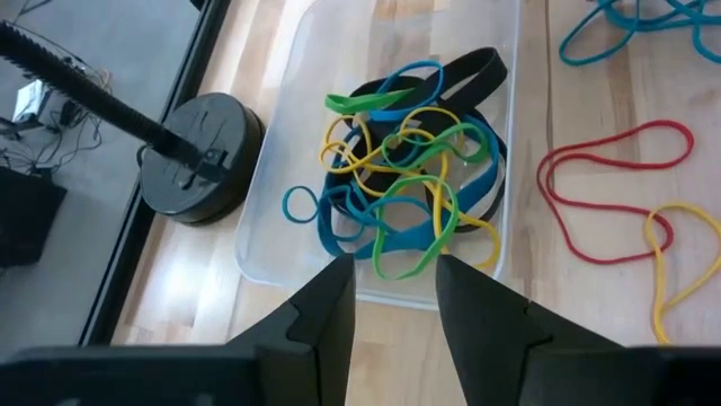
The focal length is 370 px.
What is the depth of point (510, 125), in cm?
24.0
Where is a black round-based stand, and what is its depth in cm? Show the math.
Pixel: (214, 122)
Endpoints: (179, 221), (222, 94)
Size in pixels = √((222 − 179)² + (221 − 94)²) = 134 px
True size ≈ 12.3 cm
Depth = focal length × true size ÷ size in pixels = 370 × 12.3 ÷ 134 = 34.0 cm
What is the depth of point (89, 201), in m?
2.045
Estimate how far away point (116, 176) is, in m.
2.024
